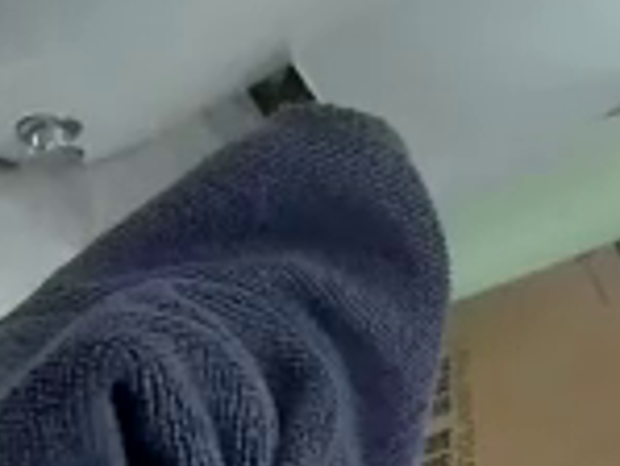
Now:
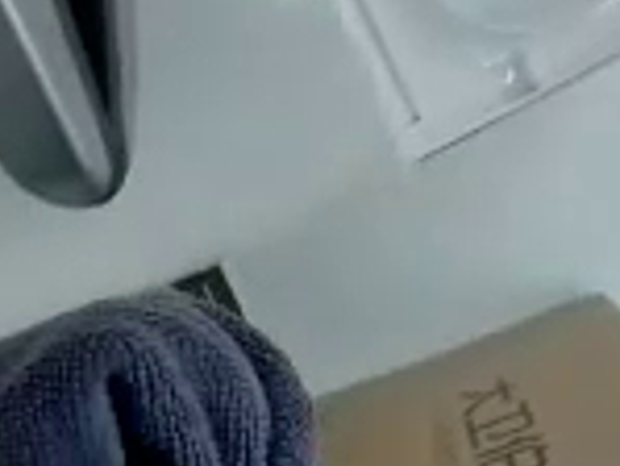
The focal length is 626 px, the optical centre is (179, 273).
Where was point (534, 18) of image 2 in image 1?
out of view
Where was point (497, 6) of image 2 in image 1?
out of view
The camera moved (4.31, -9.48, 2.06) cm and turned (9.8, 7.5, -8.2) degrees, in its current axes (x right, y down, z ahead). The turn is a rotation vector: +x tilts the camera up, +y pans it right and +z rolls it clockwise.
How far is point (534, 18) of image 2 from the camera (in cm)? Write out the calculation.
In image 1: out of view, so can't triangulate
Estimated depth ≈ 61.9 cm
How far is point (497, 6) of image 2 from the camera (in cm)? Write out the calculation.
In image 1: out of view, so can't triangulate
Estimated depth ≈ 63.5 cm
